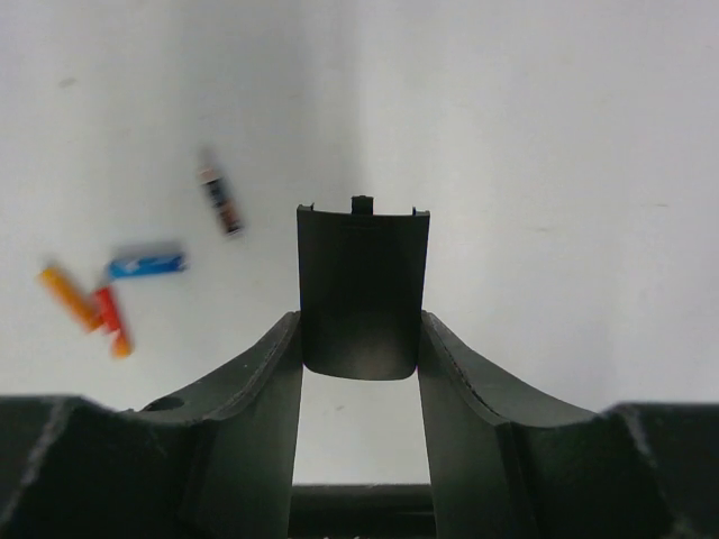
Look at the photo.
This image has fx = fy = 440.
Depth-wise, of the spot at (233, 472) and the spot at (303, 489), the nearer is the spot at (233, 472).
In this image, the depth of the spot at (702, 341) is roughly 0.252 metres.
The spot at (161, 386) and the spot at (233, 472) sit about 0.228 metres from each other.
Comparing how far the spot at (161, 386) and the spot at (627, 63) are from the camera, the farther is the spot at (161, 386).
